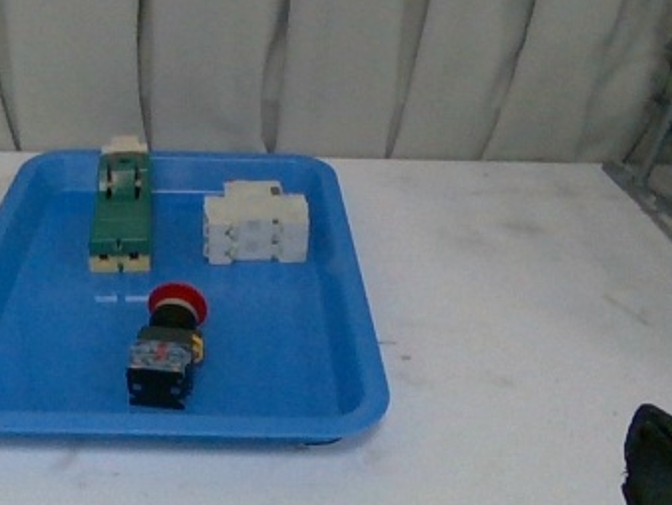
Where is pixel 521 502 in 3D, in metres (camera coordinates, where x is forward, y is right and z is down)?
(0.440, 0.096, 0.132)

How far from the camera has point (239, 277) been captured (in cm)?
58.3

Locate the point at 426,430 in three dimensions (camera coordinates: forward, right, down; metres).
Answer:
(0.477, 0.051, 0.103)

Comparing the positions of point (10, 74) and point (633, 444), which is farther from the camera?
point (10, 74)

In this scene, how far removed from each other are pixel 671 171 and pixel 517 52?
0.18 m

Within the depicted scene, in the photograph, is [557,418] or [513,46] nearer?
[557,418]

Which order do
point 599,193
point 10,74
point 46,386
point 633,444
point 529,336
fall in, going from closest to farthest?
point 633,444 < point 46,386 < point 529,336 < point 10,74 < point 599,193

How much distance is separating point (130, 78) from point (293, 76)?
0.14m

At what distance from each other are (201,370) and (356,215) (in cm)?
23.6

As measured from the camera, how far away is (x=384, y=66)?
0.70 meters

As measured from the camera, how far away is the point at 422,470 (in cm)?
45.1

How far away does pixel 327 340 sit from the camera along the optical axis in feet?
1.74

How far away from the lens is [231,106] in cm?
70.5

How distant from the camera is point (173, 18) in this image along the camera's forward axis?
647mm

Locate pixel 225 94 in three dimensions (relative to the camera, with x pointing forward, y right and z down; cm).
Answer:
(69.5, -9.8, -14.0)

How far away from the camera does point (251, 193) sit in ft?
2.01

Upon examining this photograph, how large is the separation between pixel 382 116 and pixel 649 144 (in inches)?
9.75

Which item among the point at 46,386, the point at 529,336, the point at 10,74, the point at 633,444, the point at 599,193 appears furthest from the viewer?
the point at 599,193

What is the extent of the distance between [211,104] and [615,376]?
39.2 cm

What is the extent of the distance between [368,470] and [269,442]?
56 millimetres

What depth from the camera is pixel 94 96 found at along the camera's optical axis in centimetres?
68.1

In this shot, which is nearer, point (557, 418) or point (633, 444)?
point (633, 444)

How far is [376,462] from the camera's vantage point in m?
0.45
